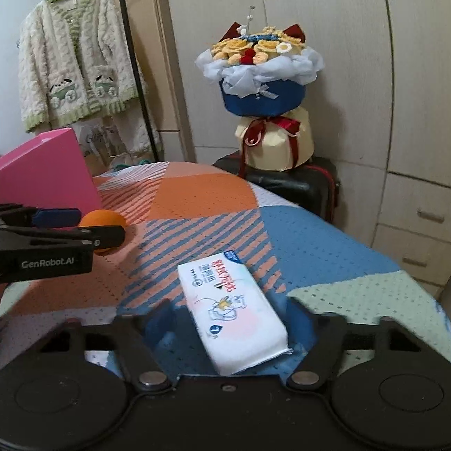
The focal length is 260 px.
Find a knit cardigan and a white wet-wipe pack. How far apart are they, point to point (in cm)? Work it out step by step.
Knit cardigan: pixel (75, 69), depth ≈ 70.8 cm
White wet-wipe pack: pixel (241, 331), depth ≈ 13.0 cm
Offset in the image plane ≈ 95.4 cm
Depth offset = 70.8 - 13.0 = 57.8 cm
Distance = √(offset in the image plane² + depth offset²) = √(95.4² + 57.8²) = 111.5 cm
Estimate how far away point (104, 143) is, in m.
1.39
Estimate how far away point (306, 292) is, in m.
0.17
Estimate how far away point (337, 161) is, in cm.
70.3
